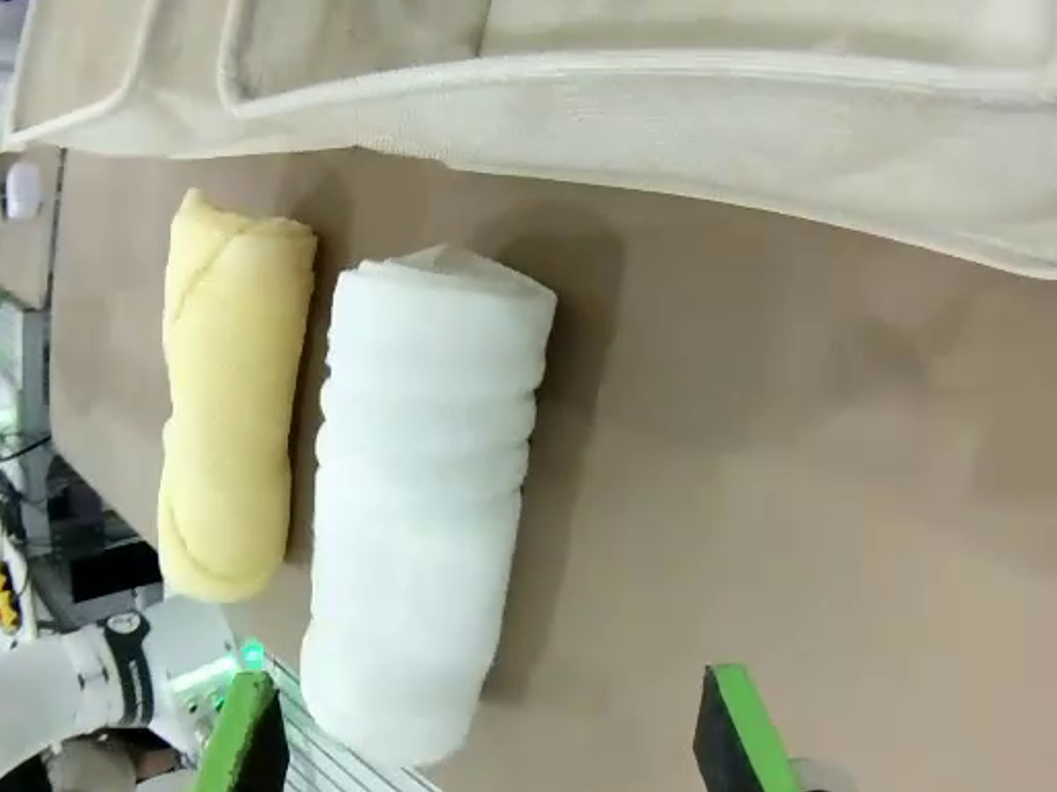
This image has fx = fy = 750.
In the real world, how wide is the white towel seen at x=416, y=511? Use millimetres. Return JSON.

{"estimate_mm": 80}

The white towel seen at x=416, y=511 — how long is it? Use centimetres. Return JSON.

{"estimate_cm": 22.1}

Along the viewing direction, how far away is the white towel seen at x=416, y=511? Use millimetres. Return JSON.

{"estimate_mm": 269}

